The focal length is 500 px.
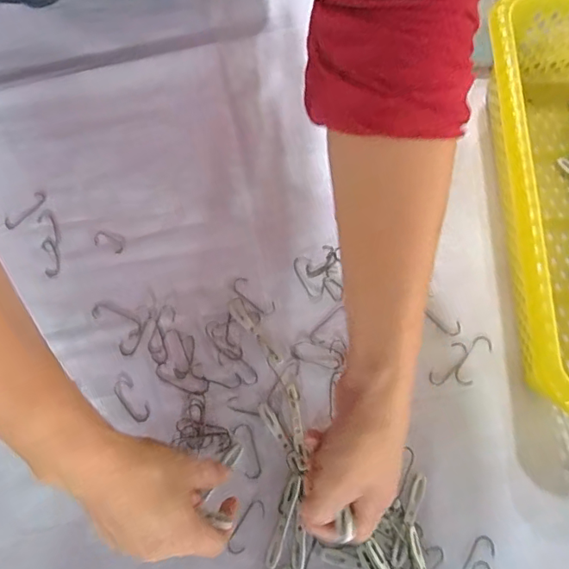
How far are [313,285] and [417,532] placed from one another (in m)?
0.214

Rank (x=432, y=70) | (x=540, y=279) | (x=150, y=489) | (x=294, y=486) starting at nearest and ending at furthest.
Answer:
(x=432, y=70)
(x=150, y=489)
(x=540, y=279)
(x=294, y=486)

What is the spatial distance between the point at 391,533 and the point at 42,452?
0.833 ft

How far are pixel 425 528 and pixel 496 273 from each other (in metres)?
0.222

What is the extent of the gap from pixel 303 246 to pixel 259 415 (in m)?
0.154

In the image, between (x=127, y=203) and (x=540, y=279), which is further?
(x=127, y=203)

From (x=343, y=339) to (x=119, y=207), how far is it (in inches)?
9.62

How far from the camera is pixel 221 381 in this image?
413 mm

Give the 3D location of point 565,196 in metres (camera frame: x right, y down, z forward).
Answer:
(0.258, -0.080, 0.461)

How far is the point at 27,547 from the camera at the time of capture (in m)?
0.381

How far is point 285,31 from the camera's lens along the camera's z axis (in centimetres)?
52.8

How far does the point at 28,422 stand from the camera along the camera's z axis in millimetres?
263

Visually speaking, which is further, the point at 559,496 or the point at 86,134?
the point at 86,134

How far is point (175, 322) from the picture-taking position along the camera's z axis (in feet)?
1.410

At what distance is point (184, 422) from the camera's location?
1.313ft

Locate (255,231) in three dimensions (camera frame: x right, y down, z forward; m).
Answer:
(-0.027, -0.048, 0.456)

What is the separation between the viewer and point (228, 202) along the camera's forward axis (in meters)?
0.467

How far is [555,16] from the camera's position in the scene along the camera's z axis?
0.442 m

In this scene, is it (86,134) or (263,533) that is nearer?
(263,533)

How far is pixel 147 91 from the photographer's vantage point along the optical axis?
1.701ft

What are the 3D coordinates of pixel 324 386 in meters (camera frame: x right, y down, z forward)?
(0.033, 0.086, 0.409)

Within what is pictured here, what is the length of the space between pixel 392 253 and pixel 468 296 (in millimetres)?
202

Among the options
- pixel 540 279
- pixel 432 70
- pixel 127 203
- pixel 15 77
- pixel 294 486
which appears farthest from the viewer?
pixel 15 77
